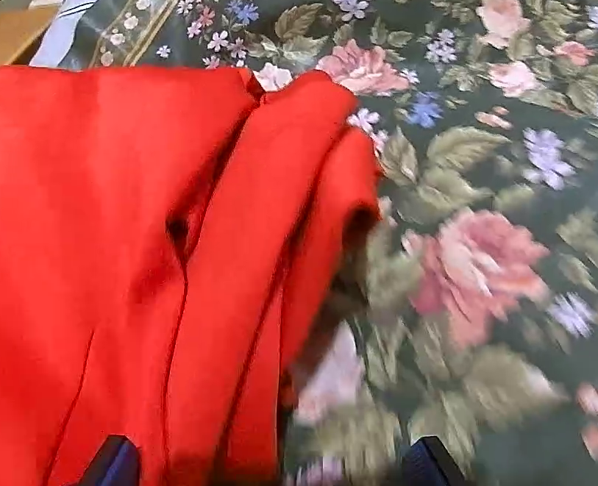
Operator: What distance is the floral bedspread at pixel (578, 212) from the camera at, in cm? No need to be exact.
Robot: 12 cm
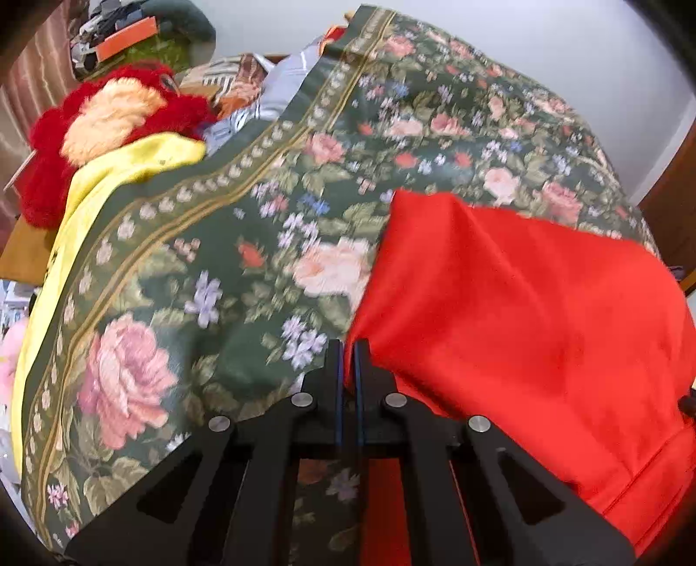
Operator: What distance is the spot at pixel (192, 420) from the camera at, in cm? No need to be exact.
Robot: 9 cm
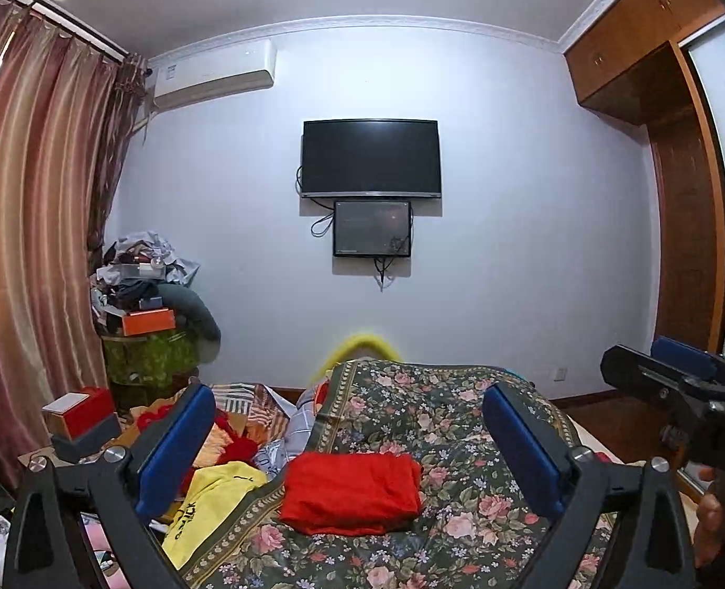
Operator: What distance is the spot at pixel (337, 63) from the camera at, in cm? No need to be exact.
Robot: 153 cm
